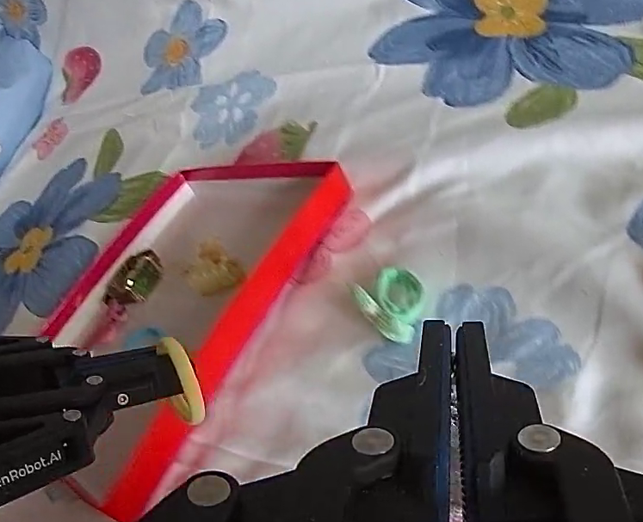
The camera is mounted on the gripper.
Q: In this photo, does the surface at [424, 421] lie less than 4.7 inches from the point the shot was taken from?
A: Yes.
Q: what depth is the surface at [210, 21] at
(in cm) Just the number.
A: 62.5
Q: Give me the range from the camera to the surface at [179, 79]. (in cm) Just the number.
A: 63.6
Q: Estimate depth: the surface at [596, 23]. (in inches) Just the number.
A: 15.6
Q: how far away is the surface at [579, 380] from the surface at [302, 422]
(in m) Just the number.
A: 0.144
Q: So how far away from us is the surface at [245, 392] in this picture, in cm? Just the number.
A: 30.8
